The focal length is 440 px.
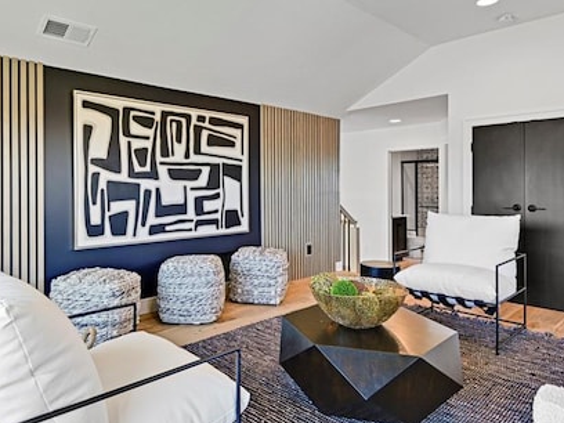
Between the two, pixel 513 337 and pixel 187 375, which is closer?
pixel 187 375

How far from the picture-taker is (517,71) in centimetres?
466

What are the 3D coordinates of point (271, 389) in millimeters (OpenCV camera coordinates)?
(-69, 1034, 2615)

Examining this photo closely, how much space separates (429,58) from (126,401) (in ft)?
16.5

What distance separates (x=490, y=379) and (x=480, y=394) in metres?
0.25

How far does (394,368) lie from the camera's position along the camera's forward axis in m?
2.04

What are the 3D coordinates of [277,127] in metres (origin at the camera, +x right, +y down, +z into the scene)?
(-0.07, -1.04, 5.44)

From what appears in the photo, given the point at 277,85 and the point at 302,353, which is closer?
the point at 302,353

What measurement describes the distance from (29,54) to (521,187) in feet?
15.6

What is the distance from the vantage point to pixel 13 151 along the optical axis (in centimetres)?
321

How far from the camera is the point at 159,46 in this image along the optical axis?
3628 mm

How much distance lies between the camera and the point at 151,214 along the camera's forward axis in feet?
13.6

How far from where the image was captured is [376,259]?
7.96 metres

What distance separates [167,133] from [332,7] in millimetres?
1924

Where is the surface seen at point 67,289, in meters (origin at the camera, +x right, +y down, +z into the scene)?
(-1.63, 0.59, 3.22)

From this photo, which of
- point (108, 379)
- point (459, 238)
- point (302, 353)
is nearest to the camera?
point (108, 379)

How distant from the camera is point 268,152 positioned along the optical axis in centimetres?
534

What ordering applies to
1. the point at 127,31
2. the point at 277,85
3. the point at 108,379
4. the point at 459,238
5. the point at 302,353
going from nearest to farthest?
the point at 108,379 → the point at 302,353 → the point at 127,31 → the point at 459,238 → the point at 277,85

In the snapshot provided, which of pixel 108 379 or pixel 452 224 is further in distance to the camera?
pixel 452 224

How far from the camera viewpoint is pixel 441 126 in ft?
22.7

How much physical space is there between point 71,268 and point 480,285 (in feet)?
10.7

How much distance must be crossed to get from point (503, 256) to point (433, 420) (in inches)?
75.4

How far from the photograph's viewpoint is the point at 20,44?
10.0ft
